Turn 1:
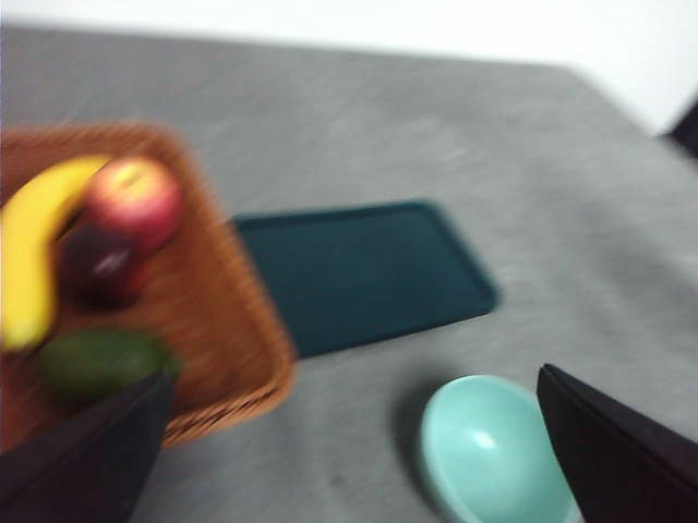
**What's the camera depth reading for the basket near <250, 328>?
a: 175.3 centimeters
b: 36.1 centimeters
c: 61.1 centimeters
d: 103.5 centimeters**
b

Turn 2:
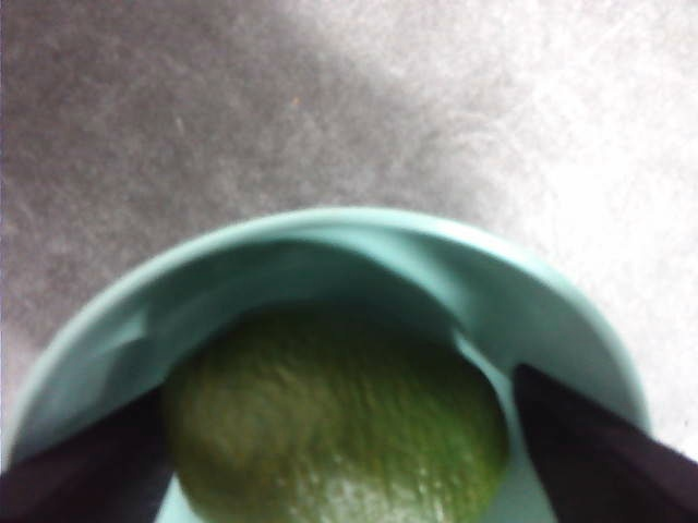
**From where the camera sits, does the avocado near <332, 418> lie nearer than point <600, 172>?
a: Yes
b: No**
a

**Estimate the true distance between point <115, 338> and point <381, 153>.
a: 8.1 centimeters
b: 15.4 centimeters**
a

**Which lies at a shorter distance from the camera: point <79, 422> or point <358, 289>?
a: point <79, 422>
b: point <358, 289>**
a

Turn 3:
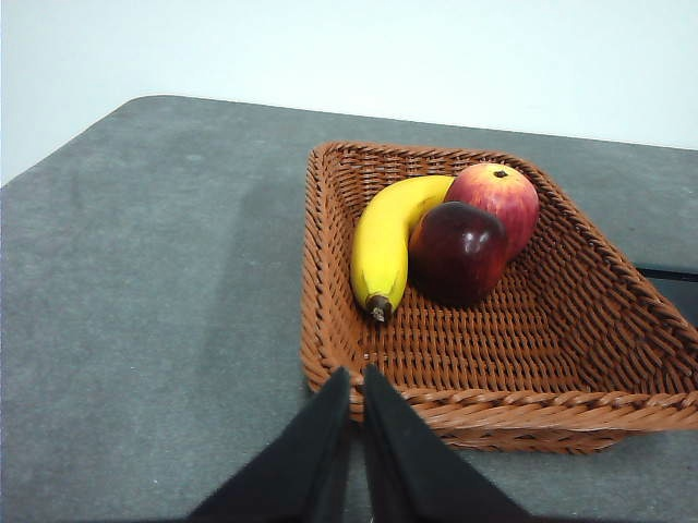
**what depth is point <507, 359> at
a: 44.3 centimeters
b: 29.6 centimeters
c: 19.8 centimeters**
b

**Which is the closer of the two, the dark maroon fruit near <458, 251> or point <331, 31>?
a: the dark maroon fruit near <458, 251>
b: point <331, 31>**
a

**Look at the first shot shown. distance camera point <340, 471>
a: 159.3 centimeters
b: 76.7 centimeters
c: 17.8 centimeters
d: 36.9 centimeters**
d

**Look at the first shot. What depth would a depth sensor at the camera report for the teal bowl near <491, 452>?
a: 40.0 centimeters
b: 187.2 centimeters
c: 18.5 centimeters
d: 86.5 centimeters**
a

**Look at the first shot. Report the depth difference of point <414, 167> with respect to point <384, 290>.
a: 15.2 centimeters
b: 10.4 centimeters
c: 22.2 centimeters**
a

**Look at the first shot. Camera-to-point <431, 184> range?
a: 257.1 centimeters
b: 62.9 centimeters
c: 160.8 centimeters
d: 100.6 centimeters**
b

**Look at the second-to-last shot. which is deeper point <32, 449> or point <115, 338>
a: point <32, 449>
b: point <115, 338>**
b

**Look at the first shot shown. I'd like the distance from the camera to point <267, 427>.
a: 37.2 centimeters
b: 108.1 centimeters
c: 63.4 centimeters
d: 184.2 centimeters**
a

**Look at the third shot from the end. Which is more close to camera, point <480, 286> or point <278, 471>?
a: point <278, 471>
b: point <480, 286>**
a

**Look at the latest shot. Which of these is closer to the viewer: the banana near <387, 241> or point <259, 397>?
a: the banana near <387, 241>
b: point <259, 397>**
b

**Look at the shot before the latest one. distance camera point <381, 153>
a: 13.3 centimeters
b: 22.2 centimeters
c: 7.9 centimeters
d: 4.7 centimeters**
a

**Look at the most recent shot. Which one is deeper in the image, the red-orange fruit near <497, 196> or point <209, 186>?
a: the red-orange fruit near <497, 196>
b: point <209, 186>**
b

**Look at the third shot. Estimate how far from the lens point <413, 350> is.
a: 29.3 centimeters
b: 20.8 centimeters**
a

